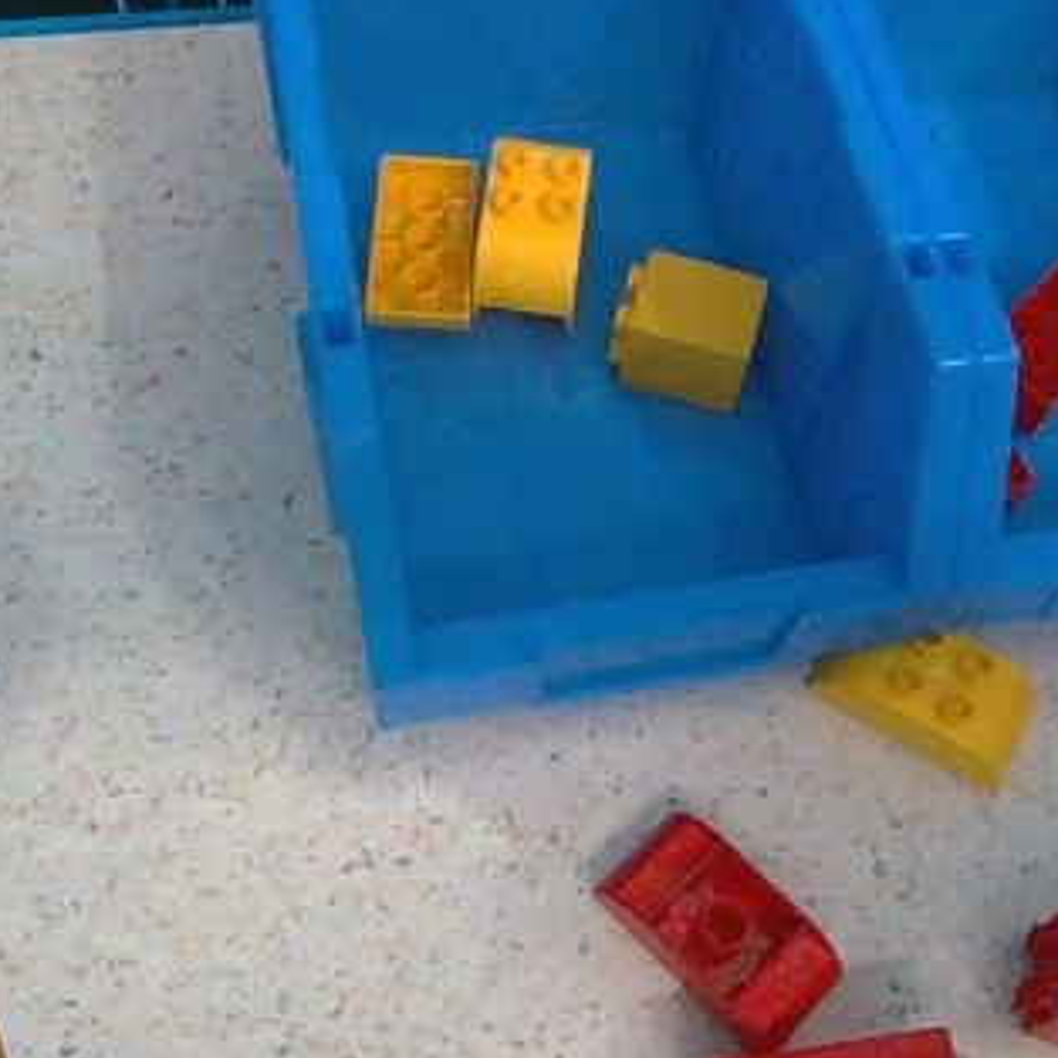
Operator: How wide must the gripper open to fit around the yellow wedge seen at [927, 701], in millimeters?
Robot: 36 mm
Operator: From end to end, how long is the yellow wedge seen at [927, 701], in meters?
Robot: 0.053 m
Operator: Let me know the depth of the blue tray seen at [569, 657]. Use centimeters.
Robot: 33.3 cm
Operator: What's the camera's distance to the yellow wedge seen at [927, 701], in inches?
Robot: 14.8 in
